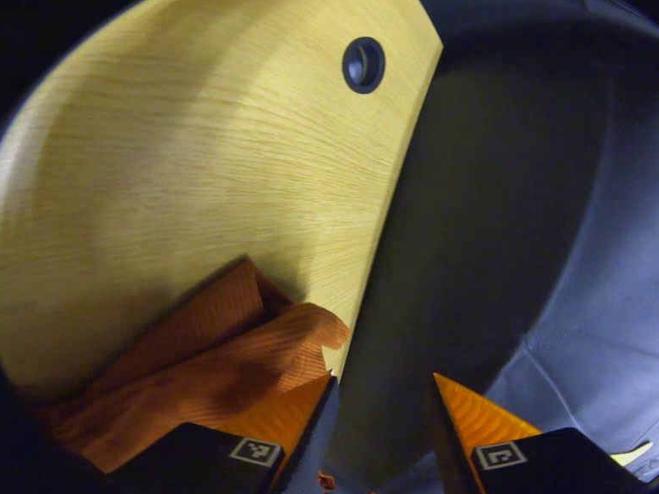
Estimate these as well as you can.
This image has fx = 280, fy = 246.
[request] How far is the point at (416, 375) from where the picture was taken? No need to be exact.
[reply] Approx. 26 centimetres
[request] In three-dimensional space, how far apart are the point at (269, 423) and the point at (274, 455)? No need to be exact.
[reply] Approx. 3 centimetres
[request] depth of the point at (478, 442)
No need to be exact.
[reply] Approx. 6 centimetres
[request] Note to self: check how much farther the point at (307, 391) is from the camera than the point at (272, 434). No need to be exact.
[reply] Approx. 4 centimetres
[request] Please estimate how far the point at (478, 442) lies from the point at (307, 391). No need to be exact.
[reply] Approx. 8 centimetres
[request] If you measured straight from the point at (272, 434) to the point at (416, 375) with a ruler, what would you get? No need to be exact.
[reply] Approx. 23 centimetres
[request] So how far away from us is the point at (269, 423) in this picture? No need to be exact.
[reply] Approx. 8 centimetres
